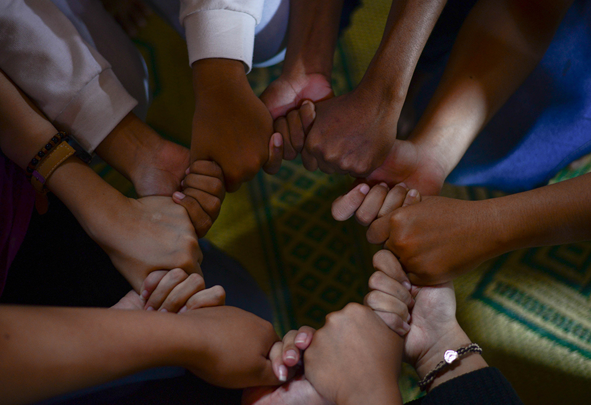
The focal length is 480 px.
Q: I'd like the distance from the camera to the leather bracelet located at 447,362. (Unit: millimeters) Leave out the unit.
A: 420
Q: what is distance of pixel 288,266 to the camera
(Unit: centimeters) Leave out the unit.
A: 55.9
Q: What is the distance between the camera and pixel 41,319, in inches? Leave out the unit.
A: 12.1
